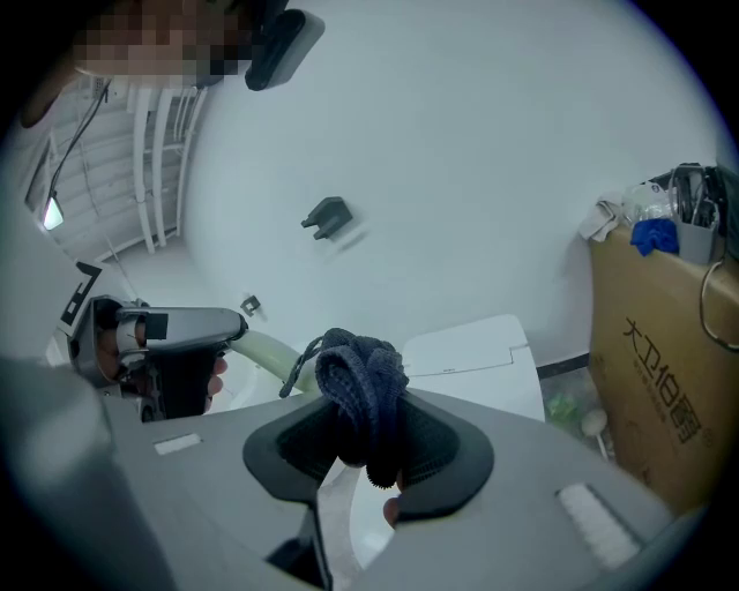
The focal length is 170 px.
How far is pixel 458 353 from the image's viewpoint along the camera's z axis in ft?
1.539

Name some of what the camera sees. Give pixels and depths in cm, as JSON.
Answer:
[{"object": "bunched dark blue knitted cloth", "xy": [361, 387], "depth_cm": 8.3}]

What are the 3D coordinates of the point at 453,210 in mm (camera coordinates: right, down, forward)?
(259, -281, 480)

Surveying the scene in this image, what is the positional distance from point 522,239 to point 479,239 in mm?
138

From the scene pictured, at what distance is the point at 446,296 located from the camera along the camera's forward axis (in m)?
0.636

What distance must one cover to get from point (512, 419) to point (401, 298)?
68.2cm

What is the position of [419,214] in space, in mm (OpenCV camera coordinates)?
(163, -286, 530)

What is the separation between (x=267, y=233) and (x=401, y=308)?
84.2 cm

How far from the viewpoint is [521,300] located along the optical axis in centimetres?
51.2

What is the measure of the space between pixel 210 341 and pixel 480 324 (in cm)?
62.2

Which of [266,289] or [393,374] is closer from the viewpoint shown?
[393,374]

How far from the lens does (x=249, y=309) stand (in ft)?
4.287

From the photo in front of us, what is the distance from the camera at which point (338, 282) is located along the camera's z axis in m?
0.833

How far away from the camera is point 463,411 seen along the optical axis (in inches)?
2.60

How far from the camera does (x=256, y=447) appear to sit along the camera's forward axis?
0.042 metres

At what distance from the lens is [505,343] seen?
1.287 feet

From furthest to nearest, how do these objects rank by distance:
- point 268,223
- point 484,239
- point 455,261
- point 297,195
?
point 268,223
point 297,195
point 455,261
point 484,239

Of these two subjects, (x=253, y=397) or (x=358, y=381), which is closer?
(x=358, y=381)
